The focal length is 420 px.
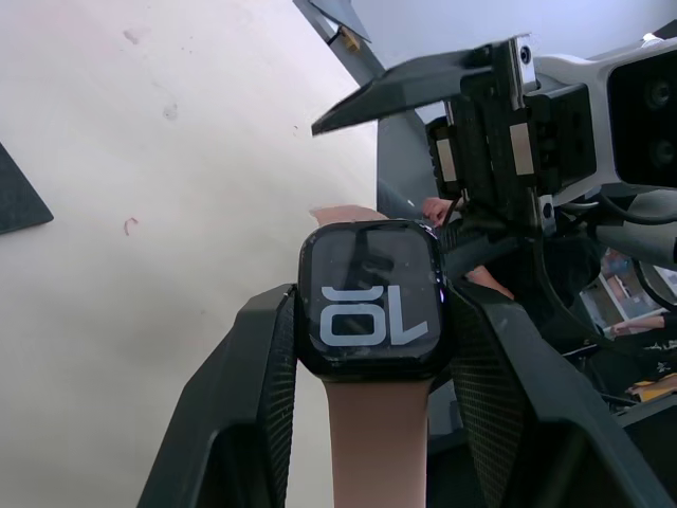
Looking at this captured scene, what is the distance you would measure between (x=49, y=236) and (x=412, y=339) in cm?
15.7

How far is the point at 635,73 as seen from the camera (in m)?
0.137

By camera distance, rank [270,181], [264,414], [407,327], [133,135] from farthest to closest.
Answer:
[270,181] → [133,135] → [407,327] → [264,414]

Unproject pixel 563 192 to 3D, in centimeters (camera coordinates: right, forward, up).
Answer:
(8.8, 16.3, 2.5)

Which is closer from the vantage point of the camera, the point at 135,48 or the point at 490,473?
the point at 490,473

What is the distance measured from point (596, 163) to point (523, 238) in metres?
0.039

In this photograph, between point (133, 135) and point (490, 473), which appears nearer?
point (490, 473)

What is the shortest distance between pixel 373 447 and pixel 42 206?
0.531ft

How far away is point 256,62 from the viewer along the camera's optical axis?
39.5cm

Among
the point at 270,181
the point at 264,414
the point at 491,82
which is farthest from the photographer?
the point at 270,181

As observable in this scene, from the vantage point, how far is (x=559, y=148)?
0.152 metres

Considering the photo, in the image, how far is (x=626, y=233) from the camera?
31.1cm

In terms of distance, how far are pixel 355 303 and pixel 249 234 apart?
185 mm

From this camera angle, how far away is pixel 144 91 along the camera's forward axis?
0.835 ft

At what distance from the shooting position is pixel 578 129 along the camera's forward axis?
0.498ft

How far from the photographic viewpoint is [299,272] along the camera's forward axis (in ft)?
0.319

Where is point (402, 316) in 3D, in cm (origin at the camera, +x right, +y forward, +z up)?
(1.3, 8.8, -1.3)

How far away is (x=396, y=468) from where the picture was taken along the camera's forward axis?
0.289 feet

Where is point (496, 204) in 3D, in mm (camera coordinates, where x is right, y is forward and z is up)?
(63, 167, 20)

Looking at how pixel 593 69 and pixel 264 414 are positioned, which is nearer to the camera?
pixel 264 414

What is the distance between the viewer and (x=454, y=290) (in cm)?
9.1

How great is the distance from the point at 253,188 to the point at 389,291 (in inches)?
8.68

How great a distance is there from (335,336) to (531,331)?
3.7 cm
